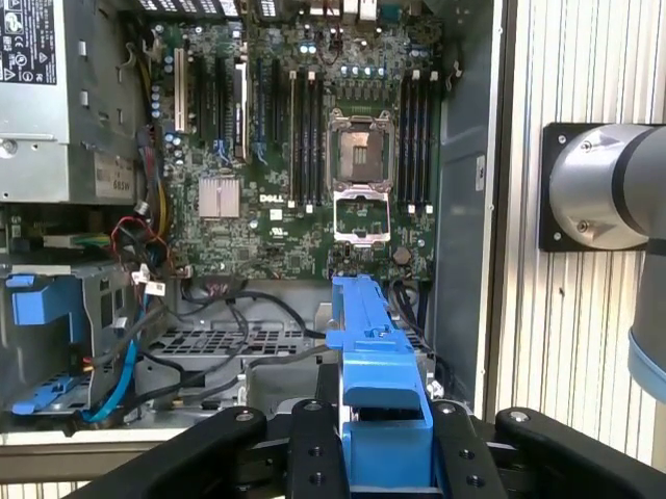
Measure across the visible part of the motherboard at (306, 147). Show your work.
True size ≈ 31.5 cm
Opposite edges: (161, 146), (438, 149)
Size in pixels = √((438 - 161)² + (149 - 146)²) = 277 px
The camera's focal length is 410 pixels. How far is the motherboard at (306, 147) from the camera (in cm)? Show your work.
Distance = focal length × true size / size in pixels = 410 × 31.5 / 277 = 46.6 cm
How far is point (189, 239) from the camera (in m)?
0.47
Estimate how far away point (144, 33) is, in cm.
39.6
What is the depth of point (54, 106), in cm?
30.6
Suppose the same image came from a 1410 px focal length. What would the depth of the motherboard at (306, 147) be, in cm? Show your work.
Distance = focal length × true size / size in pixels = 1410 × 31.5 / 277 = 160.3 cm
